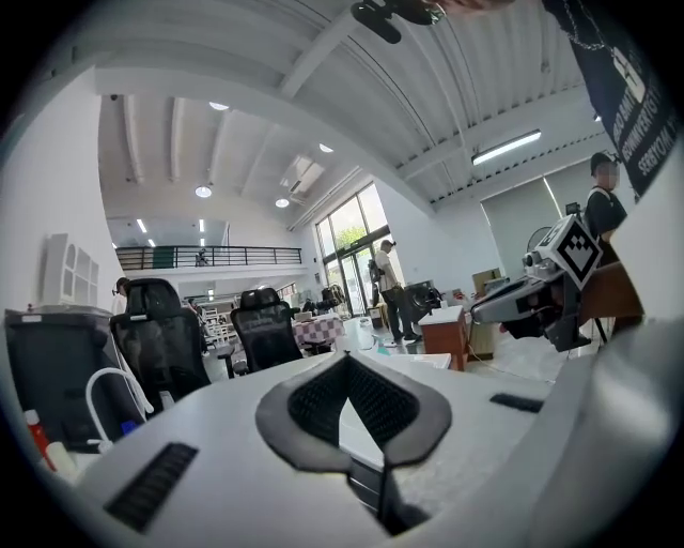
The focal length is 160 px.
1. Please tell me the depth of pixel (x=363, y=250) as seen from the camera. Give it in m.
Roughly 5.57 metres from the viewpoint.
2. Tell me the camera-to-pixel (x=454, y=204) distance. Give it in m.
It's roughly 3.30 metres from the lens.
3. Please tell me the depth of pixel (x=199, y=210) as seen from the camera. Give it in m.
It's roughly 4.69 metres from the lens.
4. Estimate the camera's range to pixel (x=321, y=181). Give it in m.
Around 5.63 metres.
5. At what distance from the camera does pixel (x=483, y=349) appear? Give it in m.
Around 1.64 metres.
